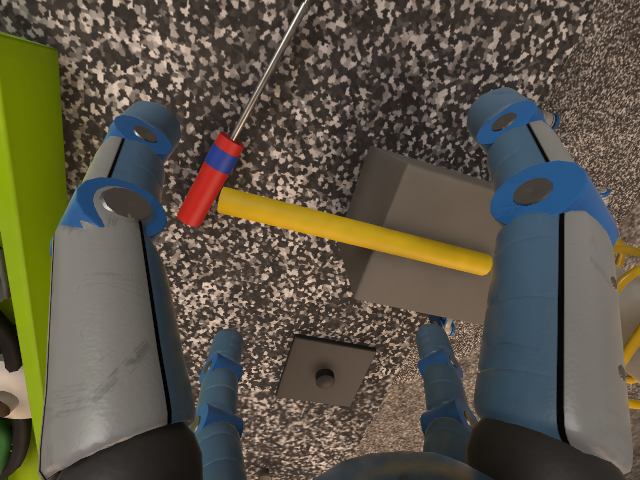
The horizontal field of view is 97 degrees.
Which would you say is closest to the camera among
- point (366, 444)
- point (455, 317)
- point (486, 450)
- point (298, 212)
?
point (486, 450)

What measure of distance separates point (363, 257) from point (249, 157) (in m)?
0.138

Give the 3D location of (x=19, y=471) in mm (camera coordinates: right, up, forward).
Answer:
(-408, -314, 383)

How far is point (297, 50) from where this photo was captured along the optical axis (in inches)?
8.76

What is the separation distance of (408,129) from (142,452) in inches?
10.63

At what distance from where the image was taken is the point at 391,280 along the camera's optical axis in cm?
19.8

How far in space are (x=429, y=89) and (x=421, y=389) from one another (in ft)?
5.234

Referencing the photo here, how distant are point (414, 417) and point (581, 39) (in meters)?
1.770

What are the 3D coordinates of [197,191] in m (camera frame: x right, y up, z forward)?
(-0.105, 0.041, 0.241)

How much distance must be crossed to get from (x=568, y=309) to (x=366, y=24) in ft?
0.819

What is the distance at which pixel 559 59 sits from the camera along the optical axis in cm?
23.8

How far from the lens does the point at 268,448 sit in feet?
1.405

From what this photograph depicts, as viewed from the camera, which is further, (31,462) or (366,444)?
(366,444)

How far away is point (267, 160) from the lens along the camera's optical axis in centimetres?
25.5

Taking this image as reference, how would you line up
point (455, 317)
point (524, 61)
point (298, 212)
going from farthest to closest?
point (524, 61) > point (455, 317) > point (298, 212)

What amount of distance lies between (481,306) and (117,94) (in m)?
0.330

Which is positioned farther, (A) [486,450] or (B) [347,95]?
(B) [347,95]

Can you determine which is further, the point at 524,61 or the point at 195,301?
the point at 195,301

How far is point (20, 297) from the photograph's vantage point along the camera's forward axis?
0.236m

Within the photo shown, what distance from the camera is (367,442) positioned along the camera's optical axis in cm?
163.2

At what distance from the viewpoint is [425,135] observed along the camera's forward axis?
0.839ft

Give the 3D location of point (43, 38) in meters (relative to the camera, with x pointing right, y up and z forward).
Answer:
(-0.205, 0.149, 0.209)

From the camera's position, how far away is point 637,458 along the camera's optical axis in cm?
191.1
